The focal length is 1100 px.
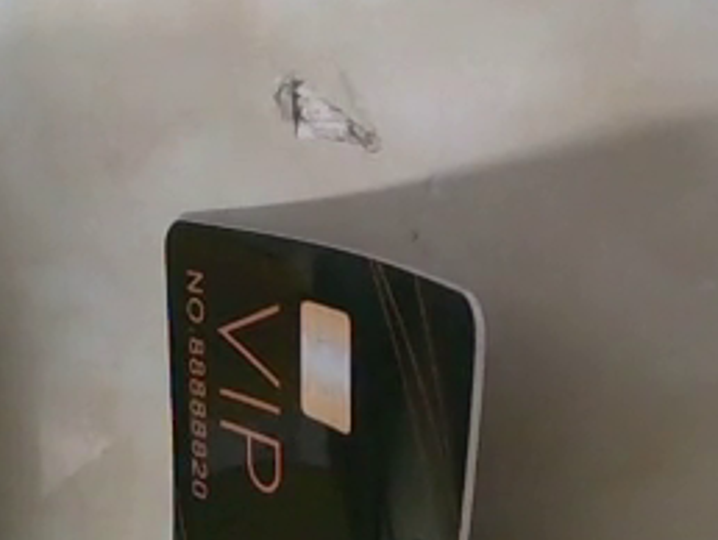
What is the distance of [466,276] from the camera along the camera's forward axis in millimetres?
100

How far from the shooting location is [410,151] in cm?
10.1

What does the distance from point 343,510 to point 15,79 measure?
64mm

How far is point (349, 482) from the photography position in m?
0.10

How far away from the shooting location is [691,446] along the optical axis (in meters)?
0.09

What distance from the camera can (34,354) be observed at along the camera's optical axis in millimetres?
132

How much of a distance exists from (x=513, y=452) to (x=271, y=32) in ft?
0.15

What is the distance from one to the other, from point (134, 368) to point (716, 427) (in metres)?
0.07

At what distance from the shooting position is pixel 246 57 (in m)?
0.11

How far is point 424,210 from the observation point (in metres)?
0.10

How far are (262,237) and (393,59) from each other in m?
0.02

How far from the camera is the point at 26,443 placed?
0.14 m

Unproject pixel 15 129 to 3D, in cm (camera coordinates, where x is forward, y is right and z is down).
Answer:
(12.8, -3.9, -1.6)

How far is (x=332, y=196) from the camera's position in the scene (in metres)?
0.11

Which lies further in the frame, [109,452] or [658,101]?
[109,452]

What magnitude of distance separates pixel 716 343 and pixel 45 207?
7.7 centimetres

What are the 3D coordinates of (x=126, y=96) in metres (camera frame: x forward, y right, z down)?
(0.119, -0.025, -0.019)

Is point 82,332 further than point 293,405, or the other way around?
point 82,332

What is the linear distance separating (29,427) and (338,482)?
5.2 cm

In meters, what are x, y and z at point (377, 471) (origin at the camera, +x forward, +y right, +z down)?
(0.095, 0.002, 0.017)
